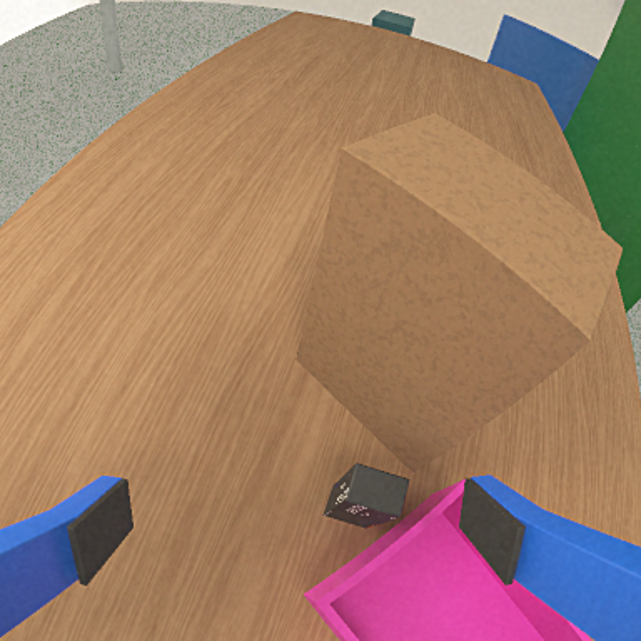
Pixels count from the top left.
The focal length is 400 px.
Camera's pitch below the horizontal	55 degrees
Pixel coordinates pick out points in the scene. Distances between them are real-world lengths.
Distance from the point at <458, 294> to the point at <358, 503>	87 millimeters
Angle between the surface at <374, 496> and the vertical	89 degrees
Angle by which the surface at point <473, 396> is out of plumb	0 degrees
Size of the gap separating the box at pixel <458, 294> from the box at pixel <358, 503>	26 millimeters
